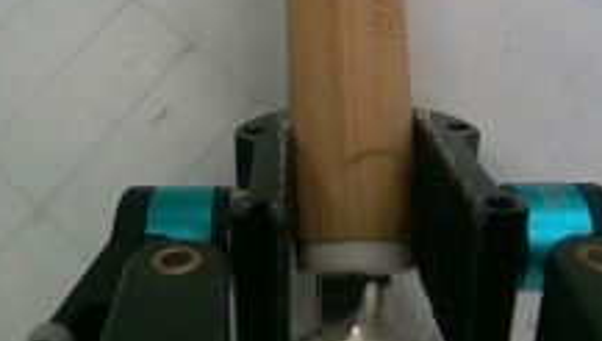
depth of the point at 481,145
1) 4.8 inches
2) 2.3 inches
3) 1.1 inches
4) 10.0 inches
1
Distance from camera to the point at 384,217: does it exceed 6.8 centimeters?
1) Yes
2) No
1
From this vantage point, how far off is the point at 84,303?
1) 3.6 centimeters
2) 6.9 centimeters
2
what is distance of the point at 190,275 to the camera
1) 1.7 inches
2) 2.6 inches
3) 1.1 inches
2
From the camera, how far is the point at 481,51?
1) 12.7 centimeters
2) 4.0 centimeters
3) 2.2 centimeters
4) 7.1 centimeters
1
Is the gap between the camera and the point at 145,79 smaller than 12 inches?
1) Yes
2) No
1
